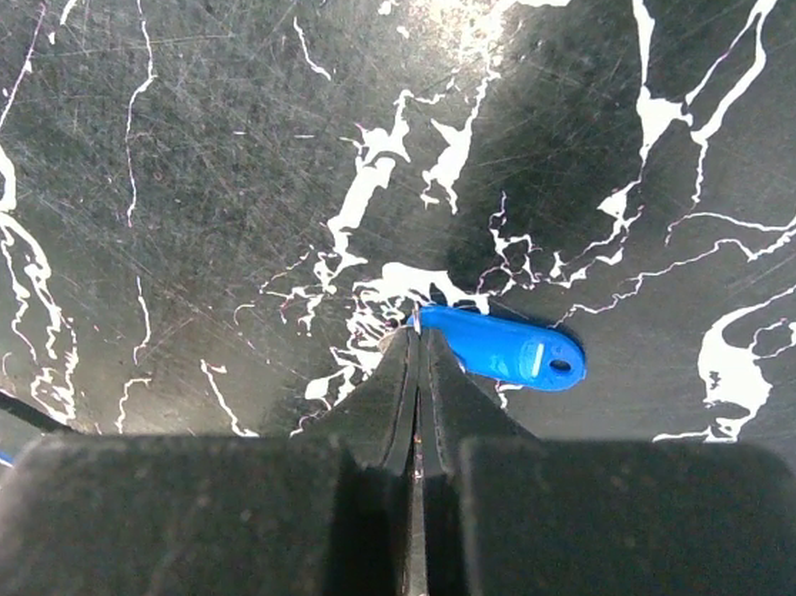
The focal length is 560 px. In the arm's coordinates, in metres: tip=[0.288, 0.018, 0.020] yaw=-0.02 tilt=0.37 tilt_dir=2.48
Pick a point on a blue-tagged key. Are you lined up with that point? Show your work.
Blue-tagged key: pixel (502, 350)
Where the gripper would land: (428, 321)
Offset right in the image ≈ 0.022 m
Offset up in the image ≈ 0.001 m
Image right, in the arm's axes = (cos(yaw), sin(yaw)) = (cos(-0.02), sin(-0.02)) = (1.000, -0.020)
Image up, in the arm's axes = (-sin(yaw), cos(yaw)) = (0.020, 1.000)
Move = offset right × image right + offset up × image up = 0.022 × (1.000, -0.020) + 0.001 × (0.020, 1.000) = (0.022, 0.001) m
Target = tip + move = (0.288, 0.018) + (0.022, 0.001) = (0.310, 0.019) m
Length of the move = √(0.022² + 0.001²) = 0.022 m
Lined up (within 0.02 m)? 0.022 ≥ 0.02, so no
